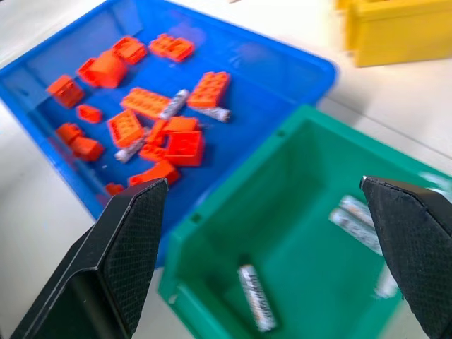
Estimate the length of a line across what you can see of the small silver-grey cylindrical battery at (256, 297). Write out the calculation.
Physical size ≈ 1.3 cm
Opposite edges: (248, 301), (265, 294)
Size in pixels = √((265 - 248)² + (301 - 294)²) = 18 px
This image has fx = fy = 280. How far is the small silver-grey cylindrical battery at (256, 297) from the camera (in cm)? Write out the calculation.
Depth = focal length × physical size / size in pixels = 280 × 1.3 / 18 = 20.2 cm
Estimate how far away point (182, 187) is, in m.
0.266
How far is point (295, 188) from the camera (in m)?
0.242
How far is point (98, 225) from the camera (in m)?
0.066
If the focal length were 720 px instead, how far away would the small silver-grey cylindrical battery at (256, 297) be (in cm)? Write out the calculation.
Depth = focal length × physical size / size in pixels = 720 × 1.3 / 18 = 52.0 cm
